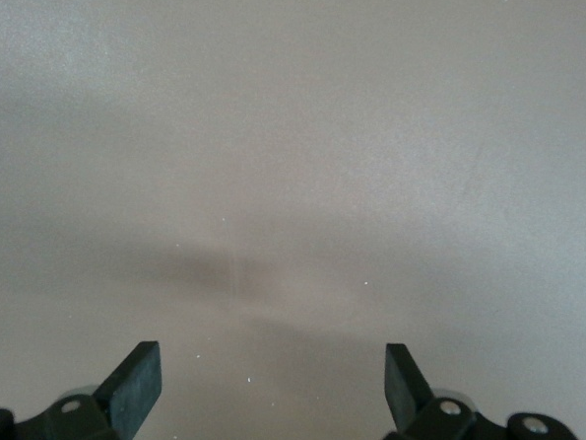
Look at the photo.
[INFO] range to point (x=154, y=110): 0.202 meters
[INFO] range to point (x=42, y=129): 0.197 meters
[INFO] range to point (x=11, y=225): 0.203 meters
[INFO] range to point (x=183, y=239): 0.217 meters
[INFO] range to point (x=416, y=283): 0.244 meters
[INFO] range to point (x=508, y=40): 0.223 meters
